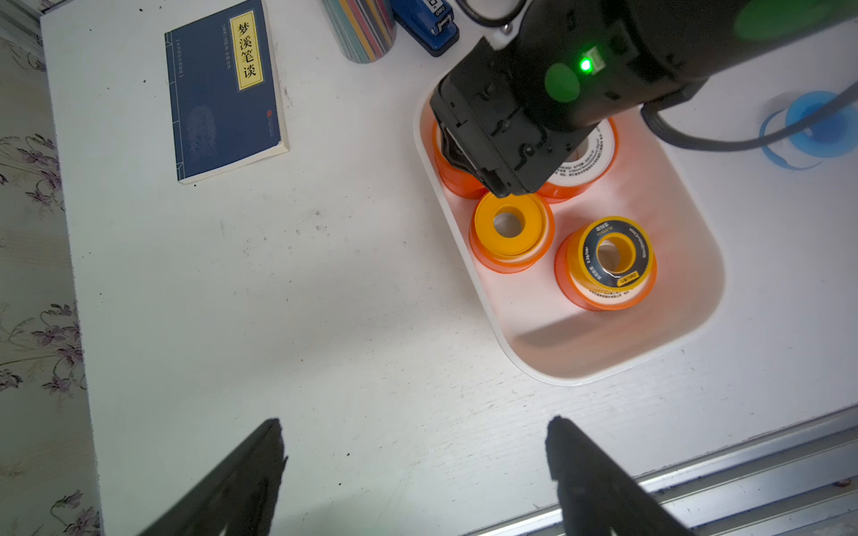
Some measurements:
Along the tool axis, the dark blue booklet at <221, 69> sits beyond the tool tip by 0.34m.
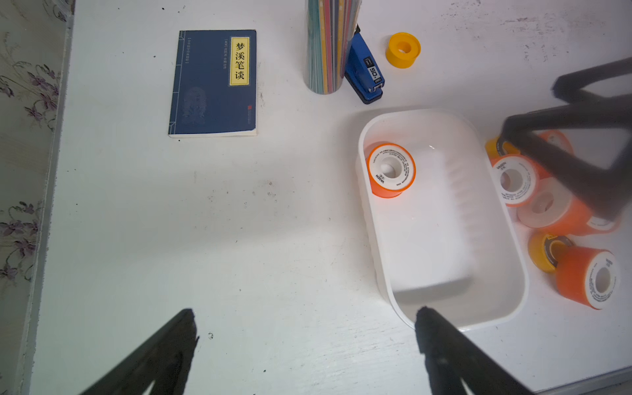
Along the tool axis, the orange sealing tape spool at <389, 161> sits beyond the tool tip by 0.24m.
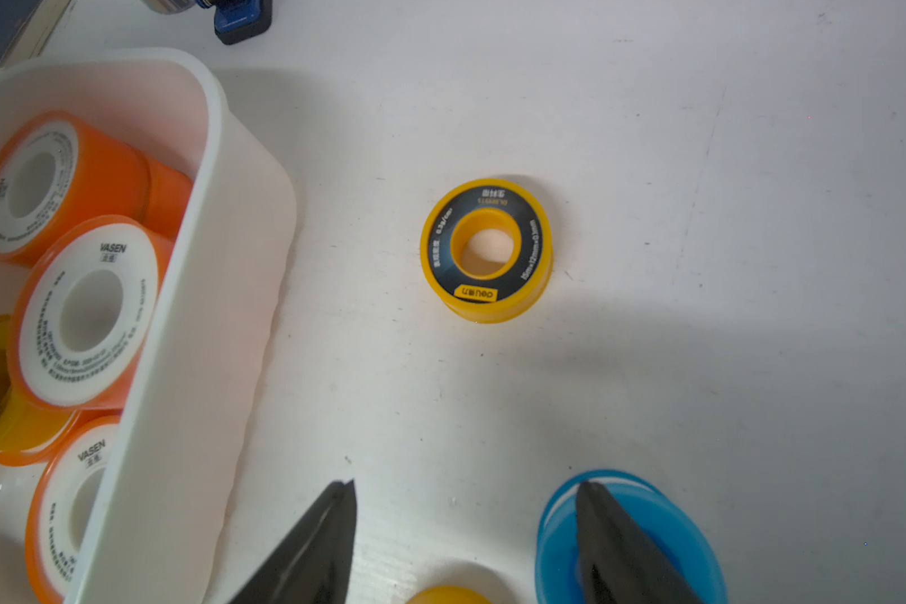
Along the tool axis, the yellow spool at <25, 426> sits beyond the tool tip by 0.06m.
